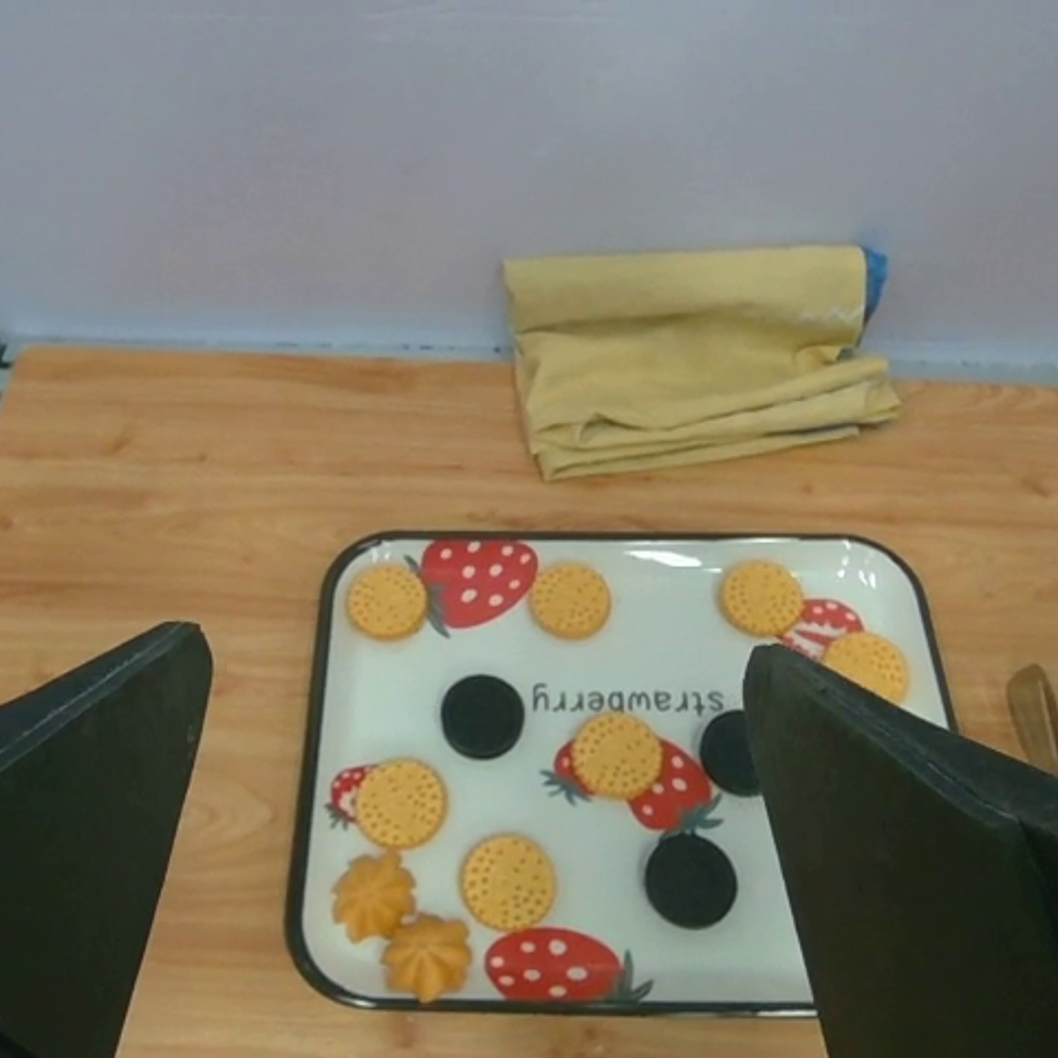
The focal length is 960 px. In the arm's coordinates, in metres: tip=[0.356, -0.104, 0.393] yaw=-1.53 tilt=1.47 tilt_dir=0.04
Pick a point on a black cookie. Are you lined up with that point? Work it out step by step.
Black cookie: at (486, 715)
Where the gripper would land if it went straight down: (482, 1011)
Gap right in the image ≈ 0.000 m
Gap up in the image ≈ 0.150 m
Image right, in the arm's axes = (cos(yaw), sin(yaw)) = (cos(-1.53), sin(-1.53)) = (0.041, -0.999)
Image up, in the arm's axes = (-sin(yaw), cos(yaw)) = (0.999, 0.041)
Move = gap right × image right + gap up × image up = 0.000 × (0.041, -0.999) + 0.150 × (0.999, 0.041) = (0.150, 0.006) m
Target = tip + move = (0.356, -0.104) + (0.150, 0.006) = (0.506, -0.098) m
Length of the move = √(0.150² + 0.006²) = 0.150 m
Lined up (within 0.02 m)? 0.150 ≥ 0.02, so no
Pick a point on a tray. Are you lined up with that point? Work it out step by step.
Tray: at (653, 671)
Where the gripper would land if it went straight down: (482, 1011)
Gap right in the image ≈ 0.096 m
Gap up in the image ≈ 0.179 m
Image right, in the arm's axes = (cos(yaw), sin(yaw)) = (cos(-1.53), sin(-1.53)) = (0.041, -0.999)
Image up, in the arm's axes = (-sin(yaw), cos(yaw)) = (0.999, 0.041)
Move = gap right × image right + gap up × image up = 0.096 × (0.041, -0.999) + 0.179 × (0.999, 0.041) = (0.183, -0.089) m
Target = tip + move = (0.356, -0.104) + (0.183, -0.089) = (0.539, -0.193) m
Length of the move = √(0.183² + (-0.089)²) = 0.203 m
Lined up (within 0.02 m)? 0.203 ≥ 0.02, so no
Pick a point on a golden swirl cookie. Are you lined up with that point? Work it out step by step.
Golden swirl cookie: at (375, 891)
Where the gripper would land if it went straight down: (482, 1011)
Gap right in the image ≈ -0.055 m
Gap up in the image ≈ 0.054 m
Image right, in the arm's axes = (cos(yaw), sin(yaw)) = (cos(-1.53), sin(-1.53)) = (0.041, -0.999)
Image up, in the arm's axes = (-sin(yaw), cos(yaw)) = (0.999, 0.041)
Move = gap right × image right + gap up × image up = -0.055 × (0.041, -0.999) + 0.054 × (0.999, 0.041) = (0.052, 0.057) m
Target = tip + move = (0.356, -0.104) + (0.052, 0.057) = (0.408, -0.047) m
Length of the move = √(0.052² + 0.057²) = 0.077 m
Lined up (within 0.02 m)? 0.077 ≥ 0.02, so no
